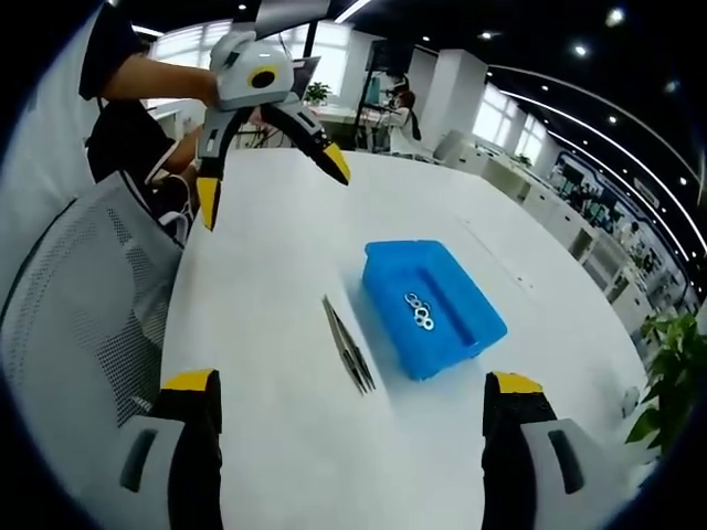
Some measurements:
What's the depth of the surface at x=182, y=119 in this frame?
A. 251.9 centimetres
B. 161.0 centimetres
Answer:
A
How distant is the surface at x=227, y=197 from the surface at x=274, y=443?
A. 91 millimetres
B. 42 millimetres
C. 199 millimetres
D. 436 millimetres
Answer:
D
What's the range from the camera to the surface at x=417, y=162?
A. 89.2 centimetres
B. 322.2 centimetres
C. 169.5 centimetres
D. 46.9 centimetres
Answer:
A
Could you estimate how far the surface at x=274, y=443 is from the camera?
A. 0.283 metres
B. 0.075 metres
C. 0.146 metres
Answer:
C
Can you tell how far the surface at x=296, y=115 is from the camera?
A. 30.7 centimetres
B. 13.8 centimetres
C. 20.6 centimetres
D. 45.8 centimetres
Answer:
C
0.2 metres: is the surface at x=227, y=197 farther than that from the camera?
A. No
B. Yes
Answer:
B
